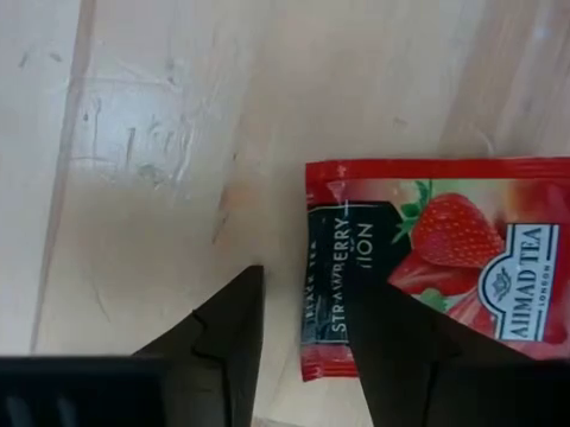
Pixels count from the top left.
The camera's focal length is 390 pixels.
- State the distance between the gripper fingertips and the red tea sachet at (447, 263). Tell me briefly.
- Approximately 38 mm.
